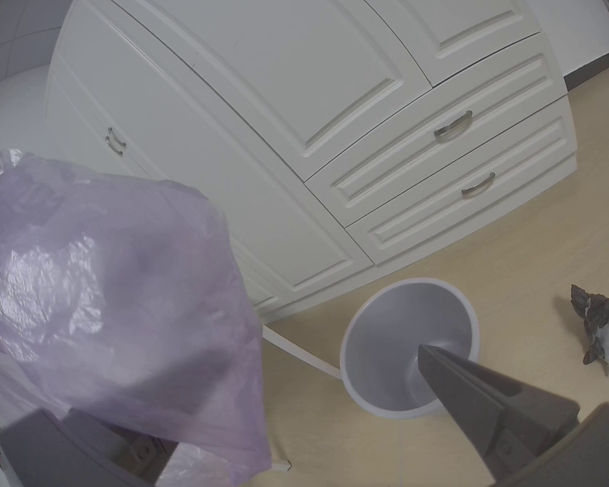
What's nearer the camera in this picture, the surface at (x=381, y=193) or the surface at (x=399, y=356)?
the surface at (x=399, y=356)
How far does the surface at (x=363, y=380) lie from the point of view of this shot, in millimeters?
305 mm
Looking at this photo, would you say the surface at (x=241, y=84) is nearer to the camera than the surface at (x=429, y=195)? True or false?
true
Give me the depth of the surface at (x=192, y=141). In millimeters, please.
528 mm
